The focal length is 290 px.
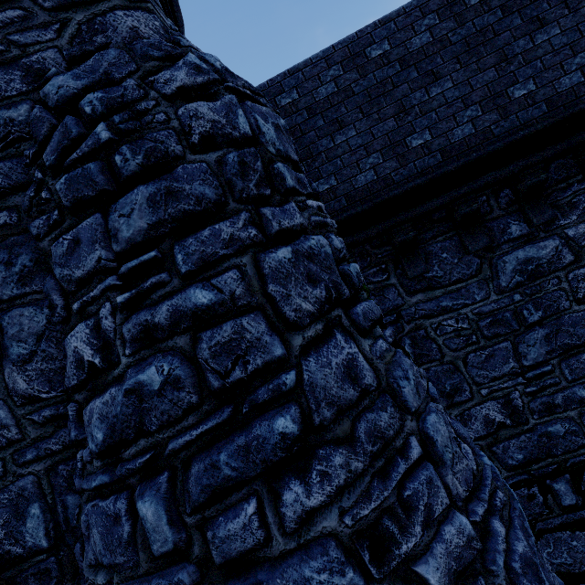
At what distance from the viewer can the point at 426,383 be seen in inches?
106

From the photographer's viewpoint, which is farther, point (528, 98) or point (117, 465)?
point (528, 98)

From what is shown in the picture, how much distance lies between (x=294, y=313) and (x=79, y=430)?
1.86 metres

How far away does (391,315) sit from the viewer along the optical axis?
4.95 m

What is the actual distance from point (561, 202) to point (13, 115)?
6.88 meters

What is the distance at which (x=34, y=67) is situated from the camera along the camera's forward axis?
98.8 inches

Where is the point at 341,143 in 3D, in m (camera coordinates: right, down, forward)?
(0.76, -2.31, 4.52)

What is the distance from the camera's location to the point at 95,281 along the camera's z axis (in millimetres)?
2174

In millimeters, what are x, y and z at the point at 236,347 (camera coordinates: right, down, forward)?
(-377, 371, 1963)

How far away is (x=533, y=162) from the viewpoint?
13.9 feet

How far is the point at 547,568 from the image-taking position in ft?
7.62

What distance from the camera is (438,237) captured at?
15.8 feet

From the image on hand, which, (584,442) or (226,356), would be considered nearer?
(226,356)

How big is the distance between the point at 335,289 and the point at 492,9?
16.7ft

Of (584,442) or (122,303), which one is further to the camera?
(584,442)

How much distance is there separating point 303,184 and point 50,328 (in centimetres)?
245

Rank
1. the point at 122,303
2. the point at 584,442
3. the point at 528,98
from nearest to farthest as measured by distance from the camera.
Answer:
the point at 122,303 → the point at 528,98 → the point at 584,442

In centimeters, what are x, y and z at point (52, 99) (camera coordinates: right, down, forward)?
(-195, -157, 237)

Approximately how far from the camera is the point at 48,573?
2.20 metres

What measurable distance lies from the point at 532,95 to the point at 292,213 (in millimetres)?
4388

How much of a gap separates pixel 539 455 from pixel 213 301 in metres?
5.83

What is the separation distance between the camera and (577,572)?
465 cm

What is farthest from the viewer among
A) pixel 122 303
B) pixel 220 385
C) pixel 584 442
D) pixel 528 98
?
pixel 584 442
